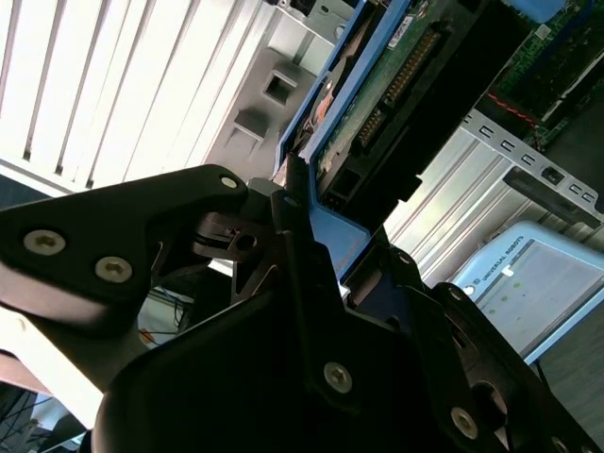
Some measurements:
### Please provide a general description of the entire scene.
A black robotic gripper with visible screws reaches toward blue-framed computer hardware with exposed green circuit boards. Behind it is a pale, slatted surface, and a light-blue device with a screen, labelled Universal Robots, lies on the right. The lower left contains a dark, cluttered background.

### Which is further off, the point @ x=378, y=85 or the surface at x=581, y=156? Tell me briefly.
The surface at x=581, y=156, it's more distant.

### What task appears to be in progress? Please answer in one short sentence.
A robotic gripper appears to be handling a blue-framed component from computer hardware.

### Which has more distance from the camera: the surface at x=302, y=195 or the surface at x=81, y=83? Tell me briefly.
It's the surface at x=81, y=83.

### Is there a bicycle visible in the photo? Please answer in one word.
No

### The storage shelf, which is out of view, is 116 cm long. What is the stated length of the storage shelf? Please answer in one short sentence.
The storage shelf is 116 cm long.

